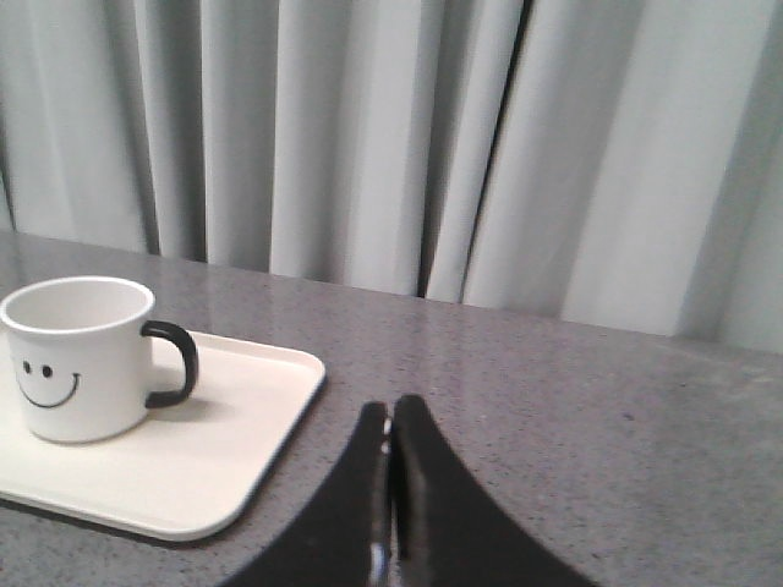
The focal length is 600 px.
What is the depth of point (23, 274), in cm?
67.6
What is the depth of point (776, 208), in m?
0.640
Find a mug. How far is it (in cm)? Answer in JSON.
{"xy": [71, 355], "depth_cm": 37.9}
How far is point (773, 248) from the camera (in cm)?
65.4
